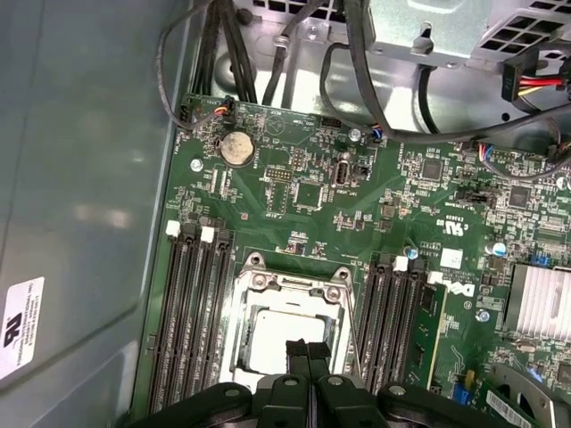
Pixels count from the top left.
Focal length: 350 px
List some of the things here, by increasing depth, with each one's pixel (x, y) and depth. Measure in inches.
- black cable: [159, 61], 7.1 in
- black cable: [382, 118], 7.3 in
- black cable: [522, 103], 8.0 in
- black RAM slot: [224, 248], 8.3 in
- silver heat sink: [540, 304], 8.4 in
- black RAM slot: [200, 282], 8.6 in
- black RAM slot: [164, 342], 8.7 in
- black RAM slot: [411, 302], 8.7 in
- black RAM slot: [175, 390], 8.8 in
- green motherboard: [431, 242], 8.8 in
- black cable: [293, 23], 8.8 in
- black cable: [234, 28], 8.8 in
- black cable: [425, 71], 8.9 in
- black cable: [326, 67], 9.0 in

